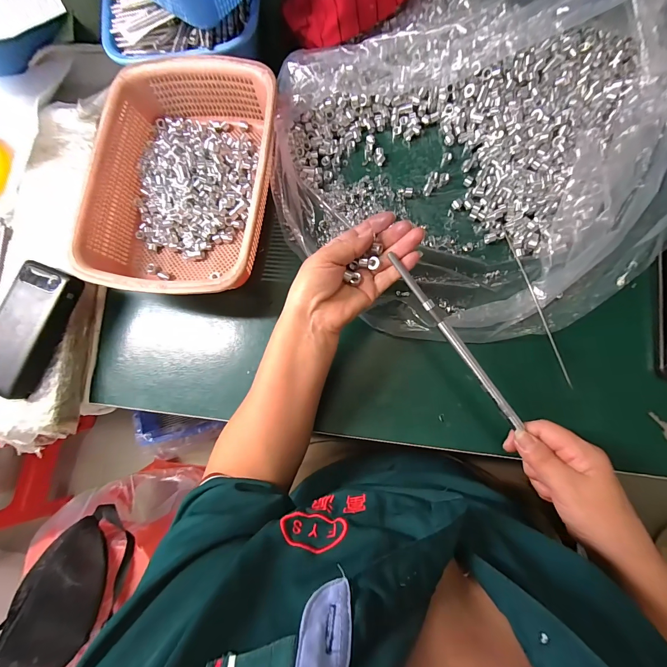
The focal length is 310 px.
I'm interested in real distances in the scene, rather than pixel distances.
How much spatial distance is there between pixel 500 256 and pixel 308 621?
395 millimetres

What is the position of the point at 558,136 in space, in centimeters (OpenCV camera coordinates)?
(26.5, -23.2, 37.0)

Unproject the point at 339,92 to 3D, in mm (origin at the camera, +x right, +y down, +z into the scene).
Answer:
(8, -312, 408)

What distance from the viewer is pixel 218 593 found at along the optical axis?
0.551 ft

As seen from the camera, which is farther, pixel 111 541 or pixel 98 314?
pixel 111 541

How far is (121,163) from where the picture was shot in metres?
0.407

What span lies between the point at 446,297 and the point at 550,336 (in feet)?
0.388

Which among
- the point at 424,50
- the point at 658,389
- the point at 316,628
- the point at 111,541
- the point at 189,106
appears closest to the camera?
the point at 316,628

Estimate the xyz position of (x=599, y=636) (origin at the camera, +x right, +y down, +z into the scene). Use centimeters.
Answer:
(15.6, 17.7, 18.4)

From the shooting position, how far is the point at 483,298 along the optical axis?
37.1 cm

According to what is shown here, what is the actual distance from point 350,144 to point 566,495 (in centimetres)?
45.9

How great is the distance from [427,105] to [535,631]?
0.518 metres

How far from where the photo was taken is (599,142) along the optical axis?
356mm

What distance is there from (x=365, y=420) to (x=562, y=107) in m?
0.432

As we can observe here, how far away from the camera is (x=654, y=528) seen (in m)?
0.929

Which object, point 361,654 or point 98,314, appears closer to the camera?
point 361,654

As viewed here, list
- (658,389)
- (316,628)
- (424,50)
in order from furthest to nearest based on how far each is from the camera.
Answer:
(424,50)
(658,389)
(316,628)

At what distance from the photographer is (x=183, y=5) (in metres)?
0.358

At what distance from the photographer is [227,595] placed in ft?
0.553

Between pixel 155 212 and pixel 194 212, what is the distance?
0.061 metres

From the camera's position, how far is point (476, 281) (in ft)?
1.232

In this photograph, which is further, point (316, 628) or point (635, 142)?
point (635, 142)

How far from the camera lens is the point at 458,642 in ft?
0.538
